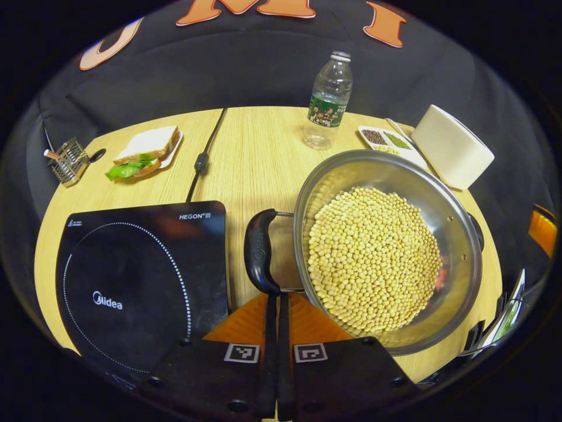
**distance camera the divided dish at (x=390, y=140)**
Depth: 0.39 m.

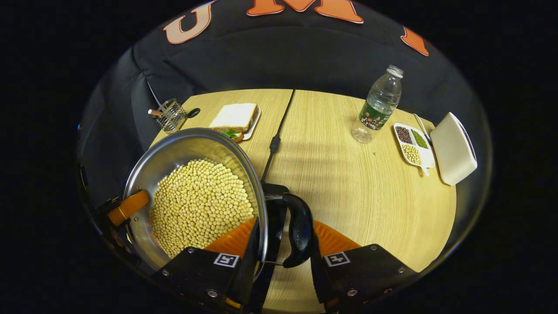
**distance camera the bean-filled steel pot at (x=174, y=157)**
Depth: 0.20 m.

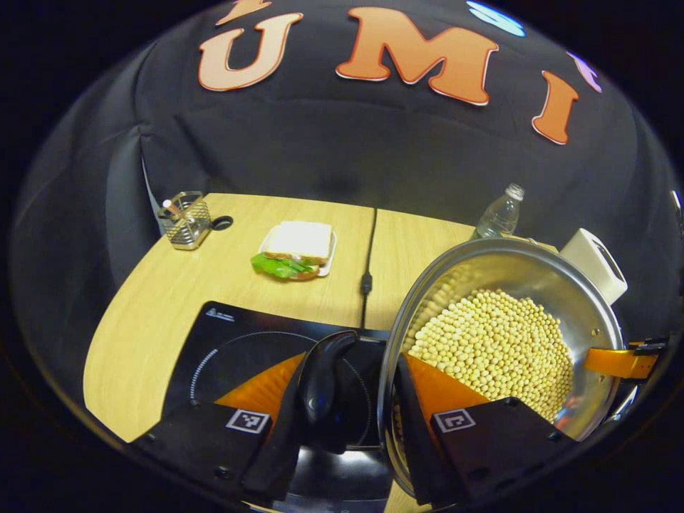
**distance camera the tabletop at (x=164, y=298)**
Depth: 0.30 m.

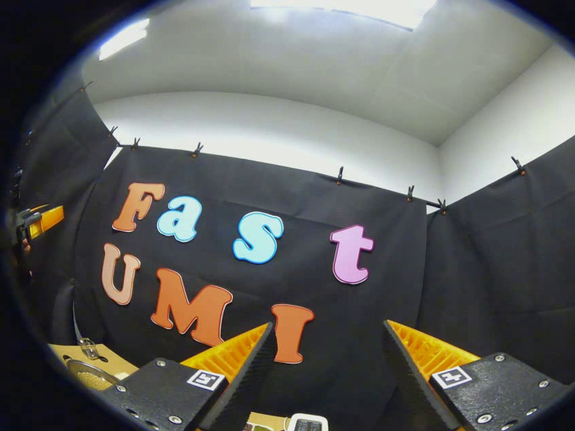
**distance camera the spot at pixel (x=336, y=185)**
Depth: 0.93 m.

